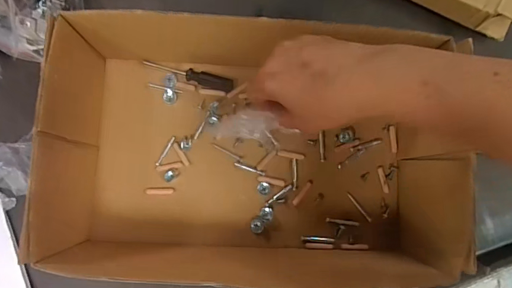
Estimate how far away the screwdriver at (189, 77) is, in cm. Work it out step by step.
Opposite edges: (142, 63), (234, 85)
True size across the view ≈ 10.1 cm
Apparent size = √((234 − 142)² + (85 − 63)²) = 95 px
Focal length ≈ 360 px
Depth = focal length × true size ÷ apparent size = 360 × 10.1 ÷ 95 = 38.3 cm
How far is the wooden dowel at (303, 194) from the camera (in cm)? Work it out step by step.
Opposite edges: (312, 180), (293, 205)
True size across the view ≈ 3.3 cm
Apparent size = √((312 − 293)² + (205 − 180)²) = 31 px
Depth = focal length × true size ÷ apparent size = 360 × 3.3 ÷ 31 = 38.3 cm
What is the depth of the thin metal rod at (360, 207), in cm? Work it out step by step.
Opposite edges: (347, 192), (371, 221)
True size across the view ≈ 4.0 cm
Apparent size = √((371 − 347)² + (221 − 192)²) = 38 px
Depth = focal length × true size ÷ apparent size = 360 × 4.0 ÷ 38 = 37.9 cm
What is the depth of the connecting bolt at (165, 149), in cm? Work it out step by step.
Opposite edges: (174, 136), (156, 166)
True size across the view ≈ 3.7 cm
Apparent size = √((174 − 156)² + (166 − 136)²) = 35 px
Depth = focal length × true size ÷ apparent size = 360 × 3.7 ÷ 35 = 38.1 cm
